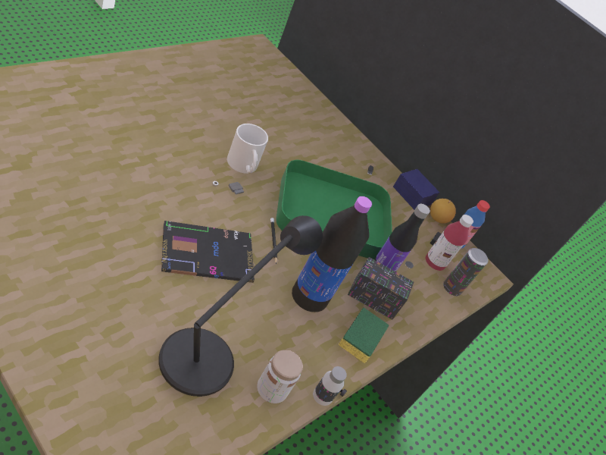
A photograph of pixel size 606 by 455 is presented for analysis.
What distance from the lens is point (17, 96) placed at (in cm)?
156.3

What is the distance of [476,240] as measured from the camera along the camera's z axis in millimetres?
1901

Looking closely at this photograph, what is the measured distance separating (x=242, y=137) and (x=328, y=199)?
276mm

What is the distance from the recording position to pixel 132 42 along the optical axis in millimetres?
3414

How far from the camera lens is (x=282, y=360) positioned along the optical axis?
118.9 centimetres

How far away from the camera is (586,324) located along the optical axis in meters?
3.123

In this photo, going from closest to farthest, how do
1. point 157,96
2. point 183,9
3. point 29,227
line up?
point 29,227, point 157,96, point 183,9

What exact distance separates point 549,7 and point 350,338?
0.931 m

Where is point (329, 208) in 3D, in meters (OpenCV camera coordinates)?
(0.070, -0.050, 1.673)

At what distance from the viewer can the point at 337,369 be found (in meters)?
1.230

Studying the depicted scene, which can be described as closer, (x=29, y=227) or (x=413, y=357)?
(x=29, y=227)

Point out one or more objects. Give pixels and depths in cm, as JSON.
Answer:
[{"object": "box", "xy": [416, 189], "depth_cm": 177.2}, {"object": "can", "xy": [465, 271], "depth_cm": 155.0}]

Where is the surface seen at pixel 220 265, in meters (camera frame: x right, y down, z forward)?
(-0.181, 0.082, 1.412)

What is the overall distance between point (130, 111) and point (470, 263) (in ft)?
3.089

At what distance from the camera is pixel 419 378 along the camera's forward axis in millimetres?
2246

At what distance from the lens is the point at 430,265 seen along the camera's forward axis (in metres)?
1.656

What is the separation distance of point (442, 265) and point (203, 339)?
68.5 cm

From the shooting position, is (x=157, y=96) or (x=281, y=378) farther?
(x=157, y=96)
